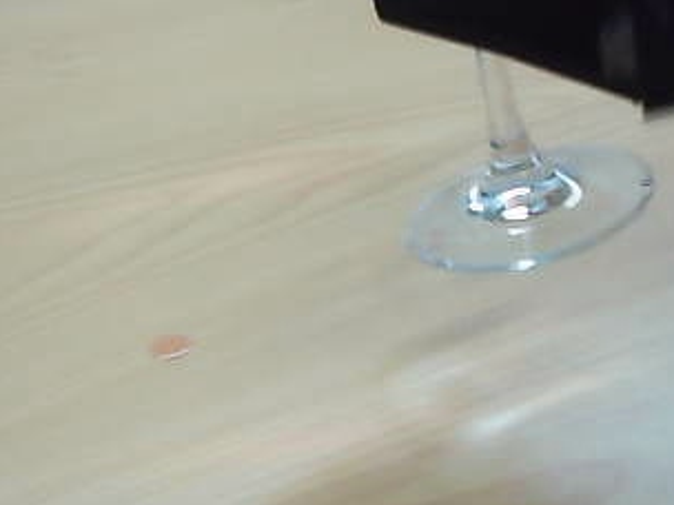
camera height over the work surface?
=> 0.206 metres.
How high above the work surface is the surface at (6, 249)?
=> 0.000 metres.
